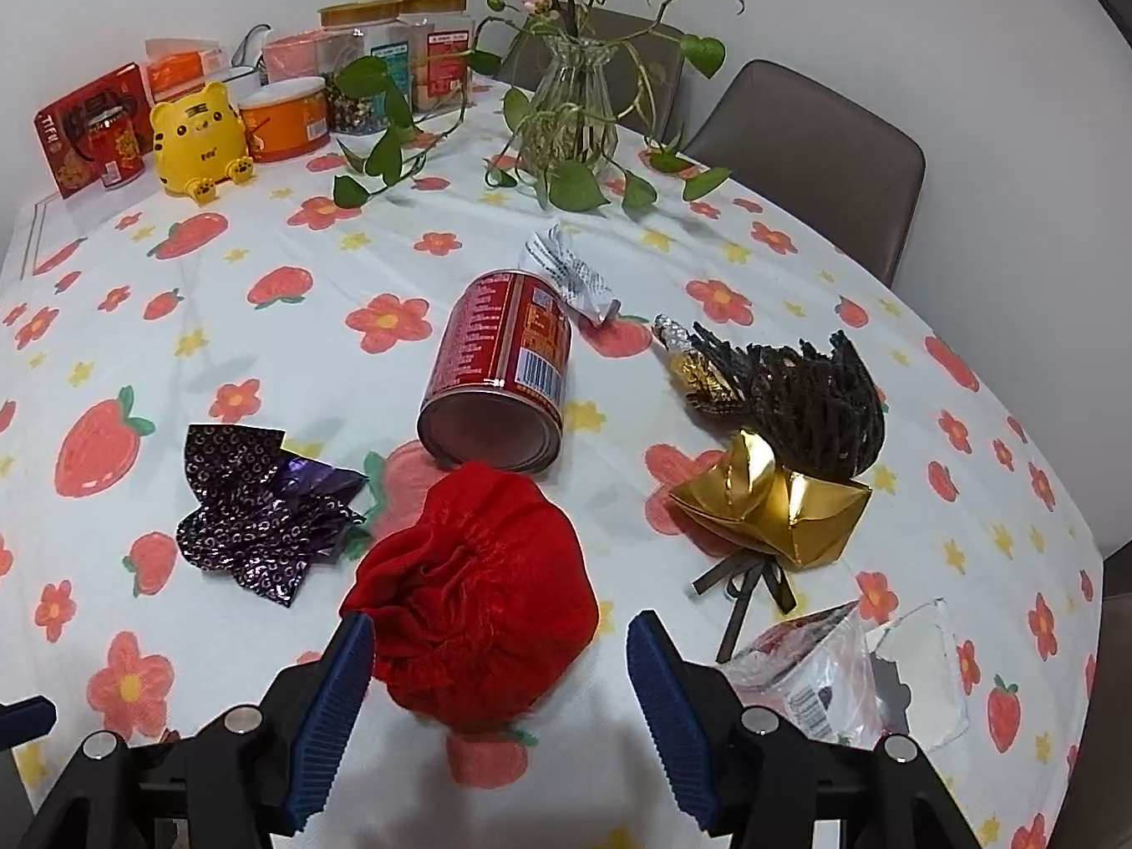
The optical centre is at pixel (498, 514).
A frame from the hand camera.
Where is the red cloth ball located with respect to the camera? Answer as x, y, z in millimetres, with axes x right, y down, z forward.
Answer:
(-6, 33, 154)
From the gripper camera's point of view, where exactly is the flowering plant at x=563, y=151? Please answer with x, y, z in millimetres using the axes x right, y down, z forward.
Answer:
(58, -308, 391)
